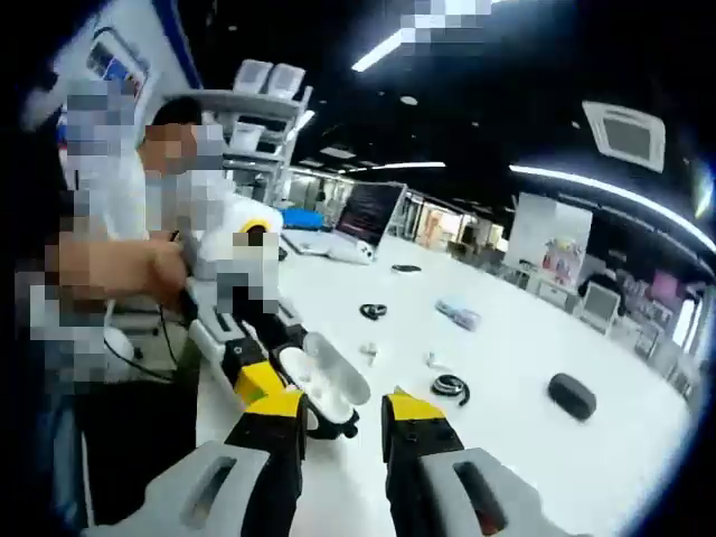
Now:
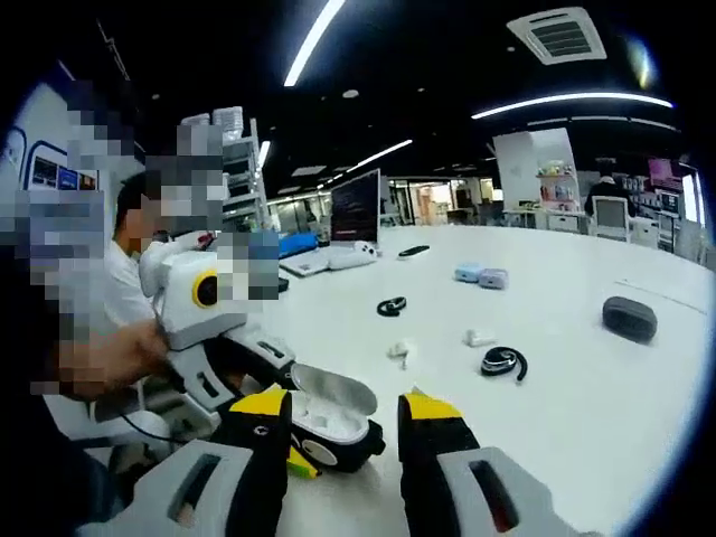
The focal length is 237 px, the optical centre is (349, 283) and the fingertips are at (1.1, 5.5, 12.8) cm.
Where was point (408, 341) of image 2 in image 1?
[379, 344]
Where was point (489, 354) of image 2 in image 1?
[442, 377]
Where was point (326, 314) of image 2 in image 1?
[313, 296]
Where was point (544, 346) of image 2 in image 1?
[490, 389]
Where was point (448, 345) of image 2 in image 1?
[410, 358]
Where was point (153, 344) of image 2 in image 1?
[173, 264]
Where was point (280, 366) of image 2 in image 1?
[288, 325]
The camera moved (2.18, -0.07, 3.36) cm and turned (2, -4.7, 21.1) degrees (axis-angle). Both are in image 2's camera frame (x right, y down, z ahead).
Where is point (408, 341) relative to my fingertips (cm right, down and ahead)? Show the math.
In image 1: (379, 344)
Lens distortion: too large to triangulate
Depth ≈ 23.6 cm
Right of the camera ≈ 6.2 cm
Down from the camera ≈ 6.1 cm
From the fingertips = (right, down, depth) - fingertips = (6.2, 6.1, 23.6) - (1.1, 5.5, 12.8) = (5.1, 0.6, 10.8) cm
Between the fingers? no
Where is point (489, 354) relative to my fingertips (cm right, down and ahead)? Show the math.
In image 1: (442, 377)
Lens distortion: too large to triangulate
Depth ≈ 17.4 cm
Right of the camera ≈ 12.2 cm
Down from the camera ≈ 6.2 cm
From the fingertips = (right, down, depth) - fingertips = (12.2, 6.2, 17.4) - (1.1, 5.5, 12.8) = (11.1, 0.7, 4.6) cm
Between the fingers? no
